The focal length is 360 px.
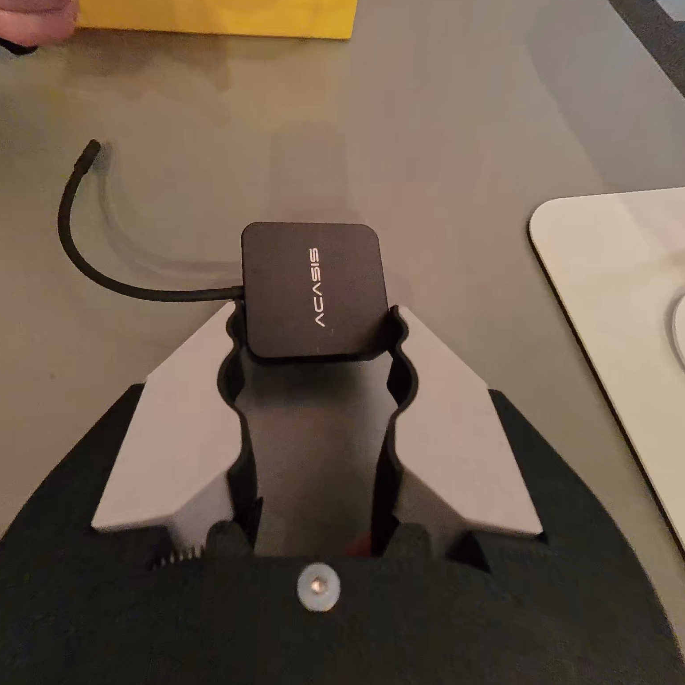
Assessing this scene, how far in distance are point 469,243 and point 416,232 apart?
0.031m

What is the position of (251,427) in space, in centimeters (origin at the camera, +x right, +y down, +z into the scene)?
(-4.2, 3.8, 15.9)

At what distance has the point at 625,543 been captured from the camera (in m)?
0.063

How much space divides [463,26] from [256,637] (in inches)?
16.47

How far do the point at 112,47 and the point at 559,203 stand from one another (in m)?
0.336

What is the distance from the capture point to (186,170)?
0.707 feet

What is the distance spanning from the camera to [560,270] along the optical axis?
209mm

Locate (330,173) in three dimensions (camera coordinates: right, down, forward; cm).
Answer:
(-0.8, -10.8, 22.6)

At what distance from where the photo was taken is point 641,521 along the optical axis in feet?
0.531

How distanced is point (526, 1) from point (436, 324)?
1.155 feet

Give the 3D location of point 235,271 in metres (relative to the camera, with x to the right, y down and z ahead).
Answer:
(-0.059, -0.039, 0.191)

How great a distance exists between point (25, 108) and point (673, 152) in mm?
442

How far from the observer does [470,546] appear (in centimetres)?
6.3

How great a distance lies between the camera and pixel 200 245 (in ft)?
0.639

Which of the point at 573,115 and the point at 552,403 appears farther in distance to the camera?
the point at 573,115

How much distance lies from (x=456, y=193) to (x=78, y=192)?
230 millimetres

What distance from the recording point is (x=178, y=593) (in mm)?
47

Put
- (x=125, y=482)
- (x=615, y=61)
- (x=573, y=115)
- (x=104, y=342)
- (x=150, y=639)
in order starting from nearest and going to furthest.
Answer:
(x=150, y=639)
(x=125, y=482)
(x=104, y=342)
(x=573, y=115)
(x=615, y=61)

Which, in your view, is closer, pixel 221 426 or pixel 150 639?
pixel 150 639

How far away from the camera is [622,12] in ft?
1.114

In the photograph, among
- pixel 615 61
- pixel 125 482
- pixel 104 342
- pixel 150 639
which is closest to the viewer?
pixel 150 639

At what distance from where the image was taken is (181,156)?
220 millimetres

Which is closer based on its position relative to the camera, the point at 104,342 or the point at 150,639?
the point at 150,639
